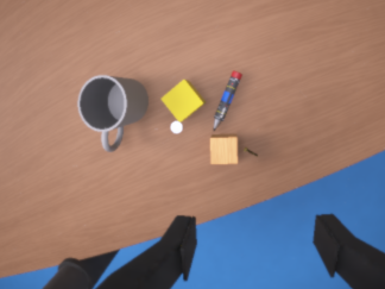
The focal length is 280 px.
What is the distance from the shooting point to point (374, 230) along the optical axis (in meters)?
1.256

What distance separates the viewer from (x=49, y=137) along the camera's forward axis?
1.624ft

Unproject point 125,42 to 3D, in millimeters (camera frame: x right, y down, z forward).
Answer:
(-116, -169, 441)

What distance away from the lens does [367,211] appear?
124.5 cm

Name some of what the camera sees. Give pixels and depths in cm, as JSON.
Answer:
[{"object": "block", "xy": [183, 100], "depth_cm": 39.9}, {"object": "mug", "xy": [109, 105], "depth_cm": 46.0}, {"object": "marker", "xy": [227, 99], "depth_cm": 41.7}, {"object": "coin", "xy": [176, 127], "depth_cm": 45.1}, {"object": "cube", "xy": [224, 149], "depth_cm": 40.8}]

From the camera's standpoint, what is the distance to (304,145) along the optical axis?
1.400ft

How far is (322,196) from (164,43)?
1167 mm

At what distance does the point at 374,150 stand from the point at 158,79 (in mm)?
387

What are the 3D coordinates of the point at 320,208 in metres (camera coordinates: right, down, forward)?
(0.638, 0.329, 1.282)

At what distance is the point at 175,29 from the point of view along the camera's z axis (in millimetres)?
425

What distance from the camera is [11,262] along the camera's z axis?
58.3 centimetres

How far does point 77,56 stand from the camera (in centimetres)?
45.8

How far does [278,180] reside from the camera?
1.454 feet
